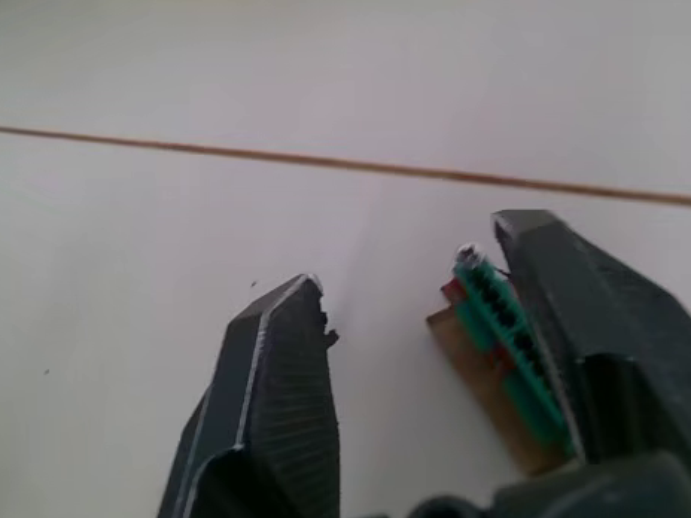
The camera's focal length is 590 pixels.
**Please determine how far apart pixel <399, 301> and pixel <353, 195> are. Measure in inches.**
Best guess: 1.6 in.

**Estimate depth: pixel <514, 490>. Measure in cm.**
Looks like 6.1 cm.

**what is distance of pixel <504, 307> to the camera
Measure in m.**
It's roughly 0.122 m from the lens.

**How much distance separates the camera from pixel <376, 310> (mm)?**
Approximately 144 mm.

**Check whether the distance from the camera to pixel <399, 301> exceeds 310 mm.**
nope

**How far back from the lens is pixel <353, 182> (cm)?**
About 17.3 cm from the camera.

